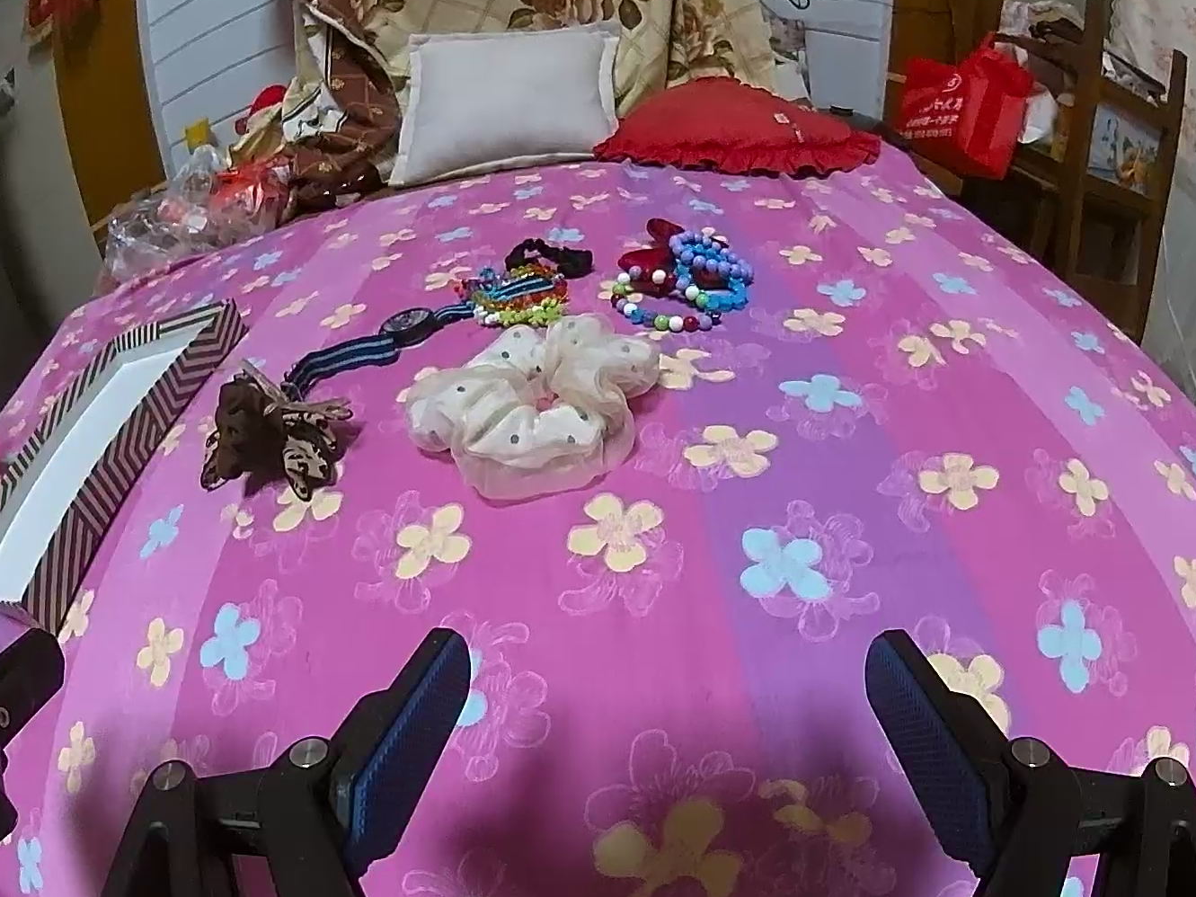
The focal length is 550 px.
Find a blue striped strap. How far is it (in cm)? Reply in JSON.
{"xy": [367, 350], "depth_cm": 33.0}
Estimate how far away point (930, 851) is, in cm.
13.8
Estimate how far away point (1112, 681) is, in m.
0.169
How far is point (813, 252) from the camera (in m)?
0.446
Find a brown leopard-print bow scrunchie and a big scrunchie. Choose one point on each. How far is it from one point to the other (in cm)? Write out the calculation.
Brown leopard-print bow scrunchie: at (271, 439), depth: about 26.0 cm
Big scrunchie: at (532, 404), depth: about 25.6 cm
Difference in the image plane: about 16.2 cm
Depth difference = 26.0 - 25.6 = 0.4 cm
Distance = sqrt(difference in the image plane^2 + depth difference^2) = sqrt(16.2^2 + 0.4^2) = 16.2 cm
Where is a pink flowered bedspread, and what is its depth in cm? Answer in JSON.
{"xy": [834, 479], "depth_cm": 25.6}
